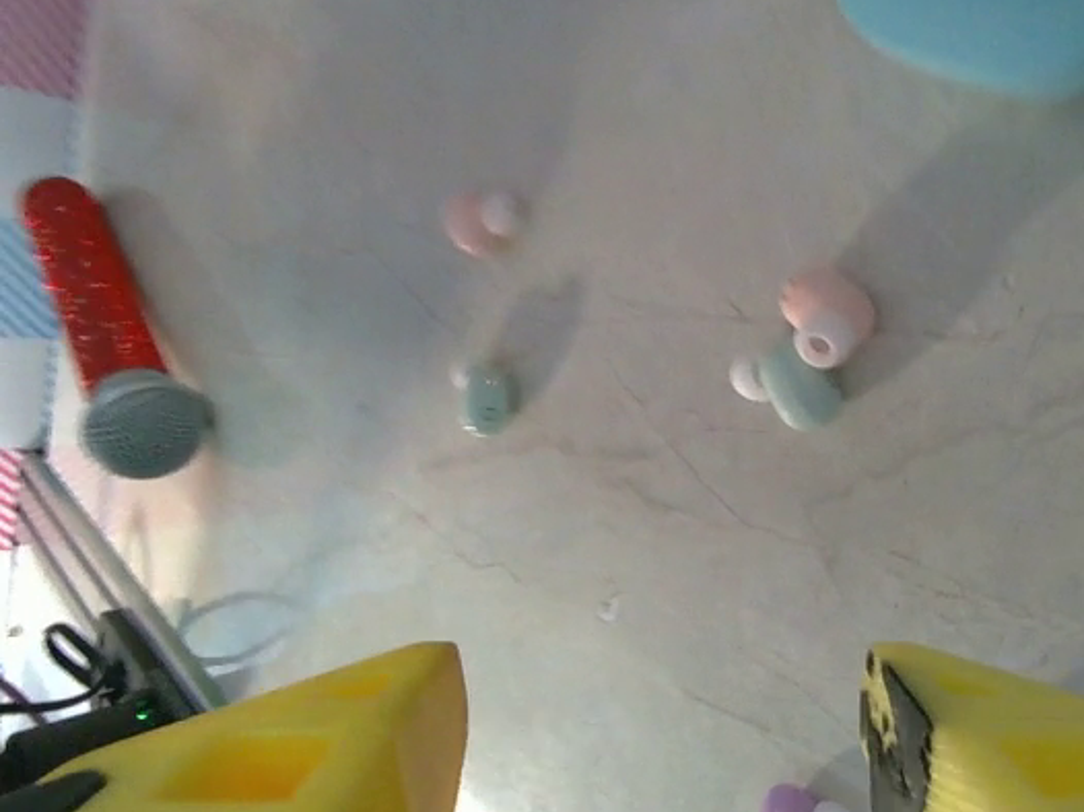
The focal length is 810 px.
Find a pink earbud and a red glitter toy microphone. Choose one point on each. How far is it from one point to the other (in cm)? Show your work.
Pink earbud: pixel (827, 306), depth ≈ 17.2 cm
Red glitter toy microphone: pixel (145, 423), depth ≈ 36.7 cm
Gap across the image ≈ 27.0 cm
Depth gap = 36.7 − 17.2 = 19.5 cm
Straight-line distance = √(gap across the image² + depth gap²) = √(27.0² + 19.5²) = 33.3 cm
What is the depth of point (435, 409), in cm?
28.1
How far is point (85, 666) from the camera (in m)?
0.466
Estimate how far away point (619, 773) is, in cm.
22.8
